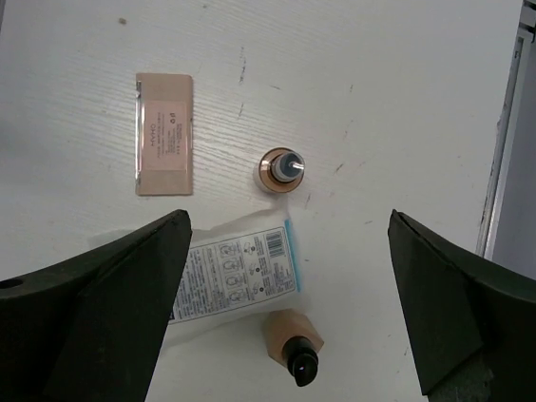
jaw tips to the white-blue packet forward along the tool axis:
4.4 centimeters
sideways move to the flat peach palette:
left by 11.4 centimeters
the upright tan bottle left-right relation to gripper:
left
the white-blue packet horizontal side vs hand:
left
